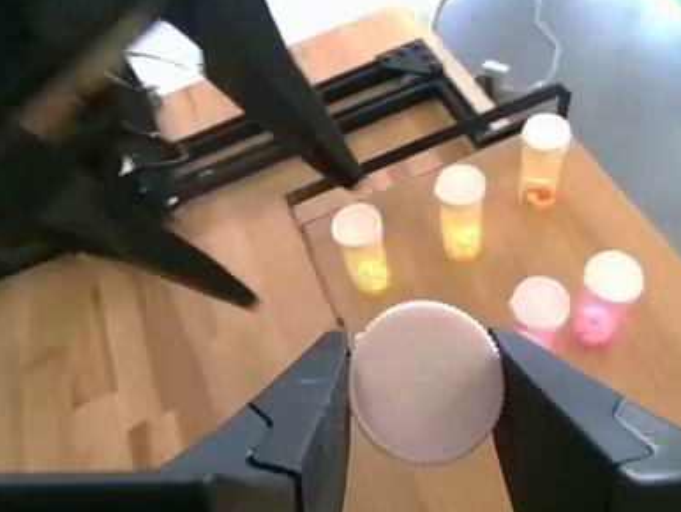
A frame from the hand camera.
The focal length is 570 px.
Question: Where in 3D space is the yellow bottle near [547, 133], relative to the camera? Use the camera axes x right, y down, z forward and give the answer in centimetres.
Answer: (9.9, -6.8, 32.0)

